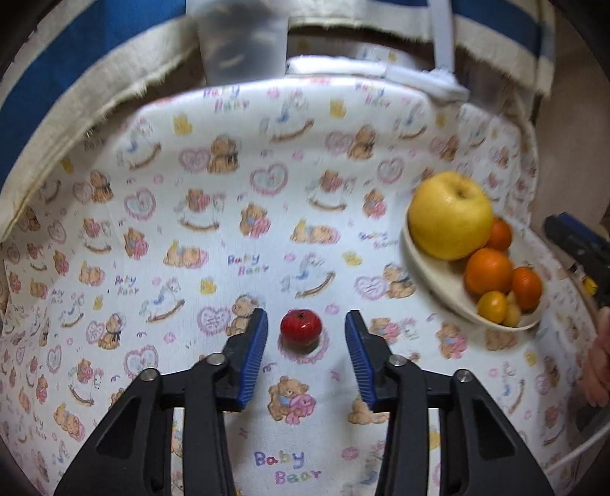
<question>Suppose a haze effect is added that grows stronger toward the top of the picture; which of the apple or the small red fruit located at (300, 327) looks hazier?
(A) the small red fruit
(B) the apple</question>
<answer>B</answer>
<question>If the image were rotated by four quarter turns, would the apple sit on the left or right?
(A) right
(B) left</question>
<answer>A</answer>
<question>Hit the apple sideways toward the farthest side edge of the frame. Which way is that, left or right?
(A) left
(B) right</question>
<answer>A</answer>
